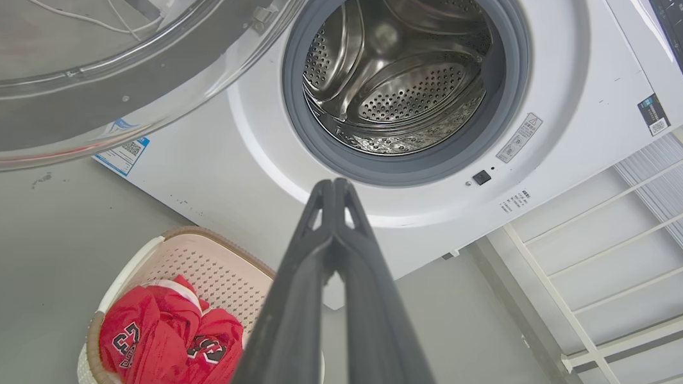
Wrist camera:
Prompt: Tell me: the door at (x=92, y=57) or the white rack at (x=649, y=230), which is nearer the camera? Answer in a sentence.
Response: Comparing how far the door at (x=92, y=57) and the white rack at (x=649, y=230) are from the camera, the nearer is the door.

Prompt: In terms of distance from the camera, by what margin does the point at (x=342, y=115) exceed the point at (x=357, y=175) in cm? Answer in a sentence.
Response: The depth gap between the point at (x=357, y=175) and the farther point at (x=342, y=115) is 34.7 centimeters.

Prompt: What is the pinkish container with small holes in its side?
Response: A laundry basket

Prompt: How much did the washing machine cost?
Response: Can't tell from the photo

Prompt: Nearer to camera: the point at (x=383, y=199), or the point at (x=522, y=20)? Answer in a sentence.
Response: Looking at the point at (x=383, y=199) and the point at (x=522, y=20), the camera sits closer to the point at (x=522, y=20).

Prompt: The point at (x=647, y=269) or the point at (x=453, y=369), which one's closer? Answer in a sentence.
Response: Between the point at (x=453, y=369) and the point at (x=647, y=269), the lens is nearest to the point at (x=453, y=369).

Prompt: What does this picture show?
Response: A dark gripper points toward an open, empty front-loading washing machine, with a basket of red clothes on the floor beside it.

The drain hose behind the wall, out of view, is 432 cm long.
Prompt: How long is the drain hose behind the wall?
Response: The drain hose is 432 cm long.

